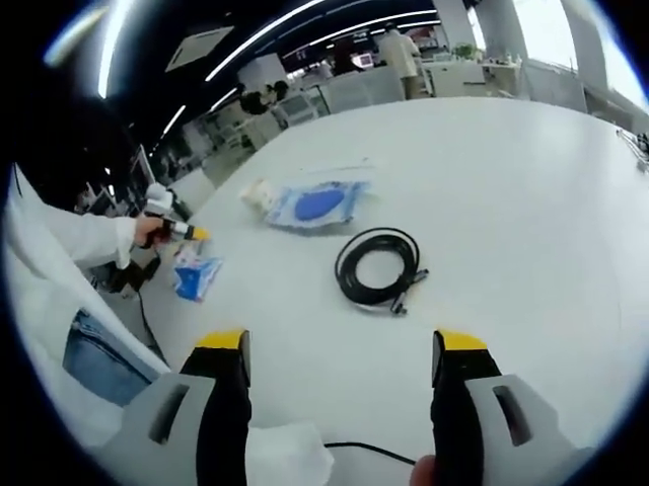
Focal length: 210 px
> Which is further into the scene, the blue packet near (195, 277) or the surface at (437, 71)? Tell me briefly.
The surface at (437, 71) is further away.
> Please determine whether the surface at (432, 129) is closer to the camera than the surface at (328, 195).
No.
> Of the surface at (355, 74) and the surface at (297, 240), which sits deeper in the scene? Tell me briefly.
The surface at (355, 74), it's more distant.
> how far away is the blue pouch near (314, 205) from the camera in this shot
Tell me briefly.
It's roughly 15.6 inches from the lens.
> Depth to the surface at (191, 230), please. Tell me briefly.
16.6 inches from the camera.
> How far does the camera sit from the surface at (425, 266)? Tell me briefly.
About 9.7 inches.
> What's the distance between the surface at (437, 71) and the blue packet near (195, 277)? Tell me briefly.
I'd say 124.7 inches.
